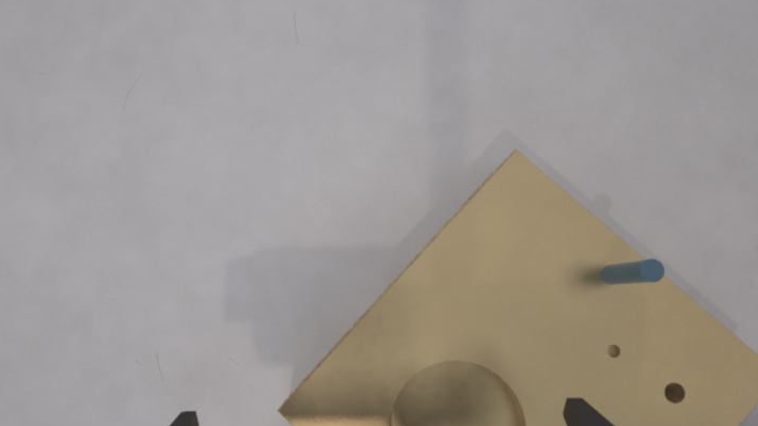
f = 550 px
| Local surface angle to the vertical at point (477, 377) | 90 degrees |
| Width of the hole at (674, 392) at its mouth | 8 mm |
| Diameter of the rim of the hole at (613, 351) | 5 mm |
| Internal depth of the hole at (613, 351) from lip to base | 4 mm |
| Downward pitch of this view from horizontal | 81 degrees |
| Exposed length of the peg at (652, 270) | 32 mm |
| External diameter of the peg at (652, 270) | 8 mm |
